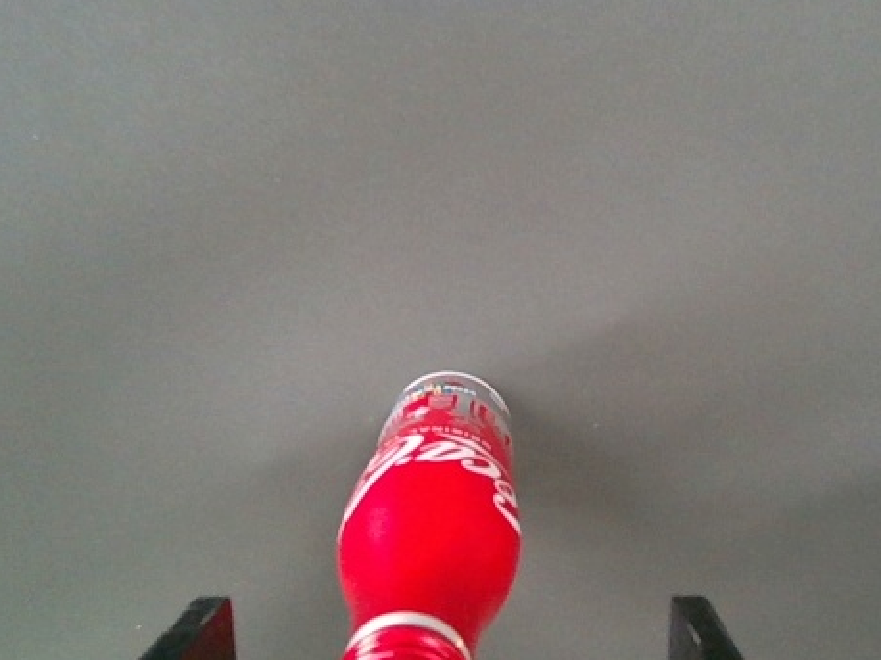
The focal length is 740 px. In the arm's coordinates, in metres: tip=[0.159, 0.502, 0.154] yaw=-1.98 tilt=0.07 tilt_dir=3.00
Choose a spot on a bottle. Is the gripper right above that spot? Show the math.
Bottle: at (428, 557)
Spot straight below the gripper: (444, 609)
Offset right in the picture ≈ -0.004 m
Offset up in the picture ≈ 0.005 m
Picture right, in the arm's axes = (cos(yaw), sin(yaw)) = (cos(-1.98), sin(-1.98)) = (-0.398, -0.917)
Picture up, in the arm's axes = (-sin(yaw), cos(yaw)) = (0.917, -0.398)
Move = offset right × picture right + offset up × picture up = -0.004 × (-0.398, -0.917) + 0.005 × (0.917, -0.398) = (0.006, 0.002) m
Target = tip + move = (0.159, 0.502) + (0.006, 0.002) = (0.165, 0.504) m
Distance to move = √(0.006² + 0.002²) = 0.006 m
Lined up (within 0.02 m)? 0.006 < 0.02, so yes
